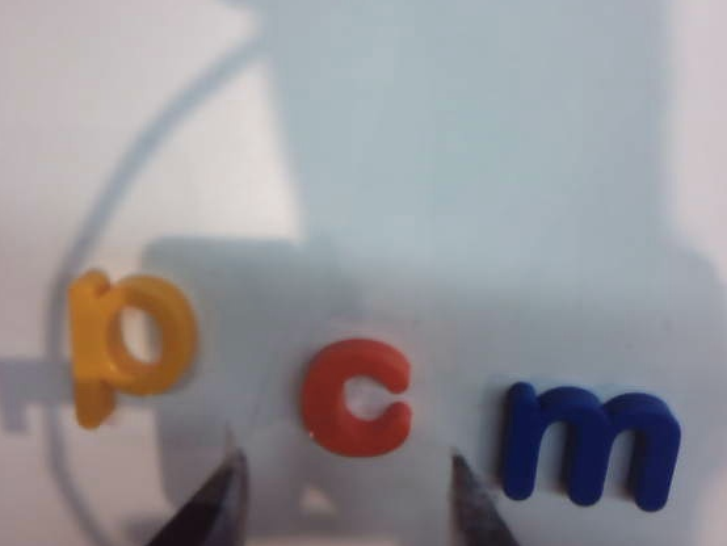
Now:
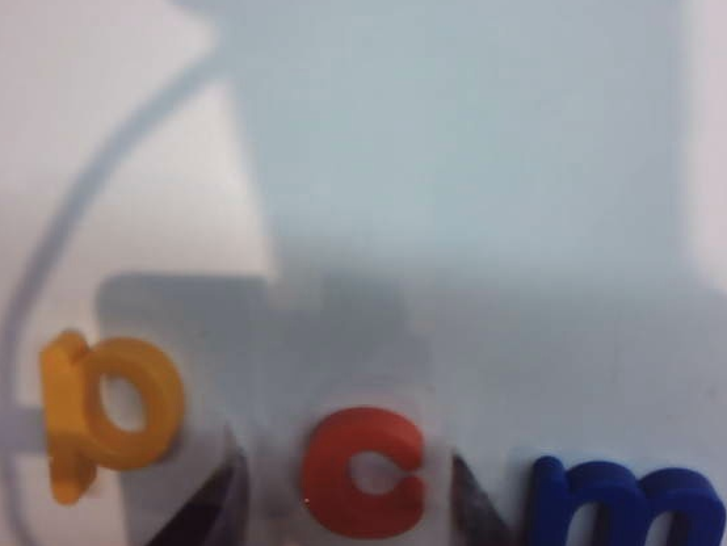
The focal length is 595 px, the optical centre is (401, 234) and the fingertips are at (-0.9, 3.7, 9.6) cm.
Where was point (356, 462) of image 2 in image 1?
[349, 386]
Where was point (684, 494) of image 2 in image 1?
[642, 414]
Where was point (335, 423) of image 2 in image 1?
[331, 353]
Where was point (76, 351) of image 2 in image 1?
[101, 286]
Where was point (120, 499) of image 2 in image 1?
[136, 421]
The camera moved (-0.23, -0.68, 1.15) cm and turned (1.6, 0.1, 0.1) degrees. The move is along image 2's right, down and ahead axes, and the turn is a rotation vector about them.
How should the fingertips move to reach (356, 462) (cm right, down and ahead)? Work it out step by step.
Match in image 1: (349, 386)
Lens distortion: small
Without the rotation = (349, 386) rotated by (-1.6, -0.1, -0.1) degrees = (348, 404)
Shift in y = 404 − 462 = -58 px
Pixels from centre = 404 − 234 = 170 px
Depth = (focal length × move down − pixels from centre × move ahead) / shift = (595 × (-0.68) − 170 × 1.15) / (-58) = (-404.6 − 195.5) / (-58) = -600.1 / (-58) = 10.3 cm
Right of the camera = (x − centre x) × depth / focal length = (356 − 401) × 10.3 / 595 = -0.8 cm
Down from the camera = (y − centre y) × depth / focal length = (462 − 234) × 10.3 / 595 = 3.9 cm
From the fingertips = (right, down, depth) − fingertips = (-0.8, 3.9, 10.3) − (-0.9, 3.7, 9.6) = (0.1, 0.2, 0.7) cm
Would closing now pinch that exact spot? maybe
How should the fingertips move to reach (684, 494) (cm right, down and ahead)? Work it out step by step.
Match in image 1: (642, 414)
Lens distortion: small
Without the rotation = (642, 414) rotated by (-1.6, -0.1, -0.1) degrees = (643, 432)
Shift in y = 432 − 494 = -62 px
Pixels from centre = 432 − 234 = 198 px
Depth = (focal length × move down − pixels from centre × move ahead) / shift = (595 × (-0.68) − 198 × 1.15) / (-62) = (-404.6 − 227.7) / (-62) = -632.3 / (-62) = 10.2 cm
Right of the camera = (x − centre x) × depth / focal length = (684 − 401) × 10.2 / 595 = 4.9 cm
Down from the camera = (y − centre y) × depth / focal length = (494 − 234) × 10.2 / 595 = 4.5 cm
From the fingertips = (right, down, depth) − fingertips = (4.9, 4.5, 10.2) − (-0.9, 3.7, 9.6) = (5.8, 0.8, 0.6) cm
Would closing now pinch that exact spot? no
